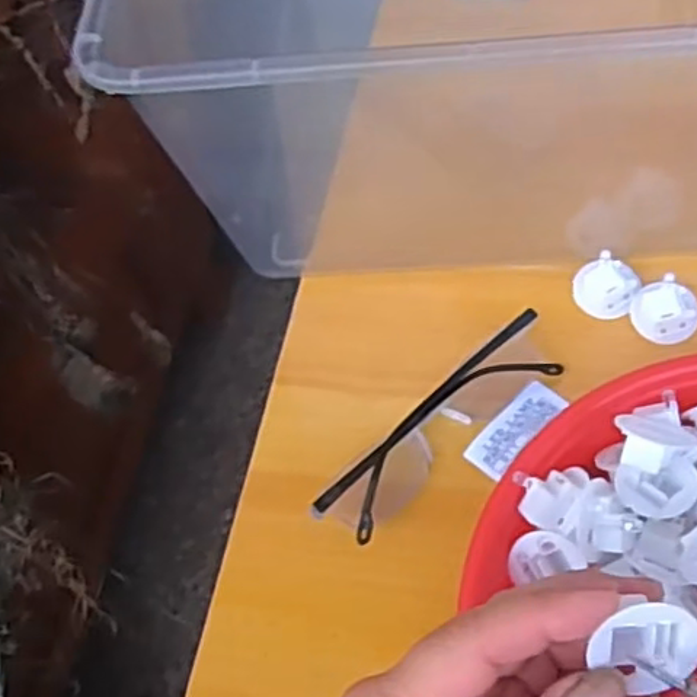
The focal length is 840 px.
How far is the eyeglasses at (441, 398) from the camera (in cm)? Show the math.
Opposite edges: (312, 513), (537, 317)
Actual size: about 13.3 cm
Size in the image = sqrt((537 - 312)^2 + (513 - 317)^2) = 298 px
Depth = focal length * actual size / size in the image = 840 * 13.3 / 298 = 37.5 cm
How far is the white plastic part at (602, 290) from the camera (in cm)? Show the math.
Opposite edges: (575, 272), (629, 312)
Actual size: about 3.3 cm
Size in the image = sqrt((629 - 575)^2 + (312 - 272)^2) = 67 px
Depth = focal length * actual size / size in the image = 840 * 3.3 / 67 = 41.4 cm
